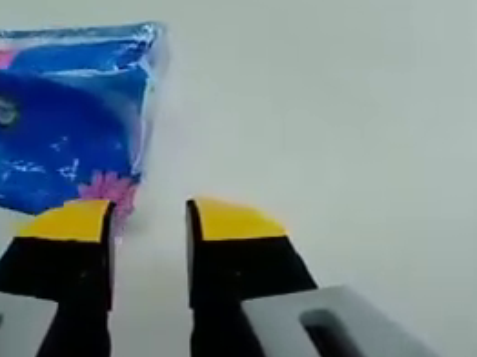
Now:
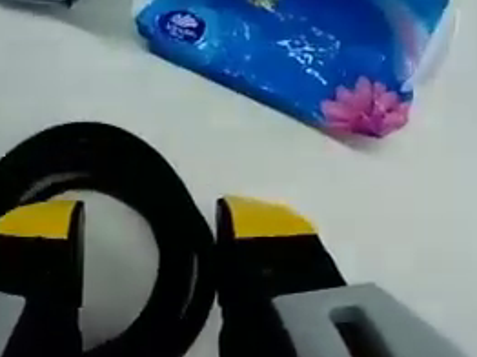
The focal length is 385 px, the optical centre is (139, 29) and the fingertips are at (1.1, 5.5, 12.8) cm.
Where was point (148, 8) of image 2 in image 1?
out of view
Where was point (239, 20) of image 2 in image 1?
out of view
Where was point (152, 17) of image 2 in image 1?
out of view
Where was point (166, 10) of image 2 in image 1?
out of view
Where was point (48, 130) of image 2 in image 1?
out of view
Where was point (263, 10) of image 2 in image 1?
[7, 131]
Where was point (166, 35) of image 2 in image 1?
out of view
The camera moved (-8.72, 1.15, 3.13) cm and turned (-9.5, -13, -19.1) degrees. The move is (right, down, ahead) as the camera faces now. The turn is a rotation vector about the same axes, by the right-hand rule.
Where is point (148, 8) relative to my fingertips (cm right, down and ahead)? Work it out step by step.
Same point in image 1: out of view, so can't triangulate
Depth by eye ≈ 18.1 cm
Right of the camera = (x − centre x) × depth ÷ focal length = (148 − 139) × 18.1 ÷ 385 = 0.4 cm
Down from the camera = (y − centre y) × depth ÷ focal length = (8 − 29) × 18.1 ÷ 385 = -1.0 cm
Offset = (right, down, depth) − fingertips = (0.4, -1.0, 18.1) − (1.1, 5.5, 12.8) = (-0.7, -6.5, 5.3) cm
Between the fingers? no
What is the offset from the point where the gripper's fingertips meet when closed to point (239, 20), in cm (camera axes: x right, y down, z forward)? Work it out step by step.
Same point in image 1: out of view, so can't triangulate
Depth by eye ≈ 16.9 cm
Right of the camera = (x − centre x) × depth ÷ focal length = (239 − 139) × 16.9 ÷ 385 = 4.4 cm
Down from the camera = (y − centre y) × depth ÷ focal length = (20 − 29) × 16.9 ÷ 385 = -0.4 cm
Offset = (right, down, depth) − fingertips = (4.4, -0.4, 16.9) − (1.1, 5.5, 12.8) = (3.3, -5.9, 4.1) cm
Between the fingers? no
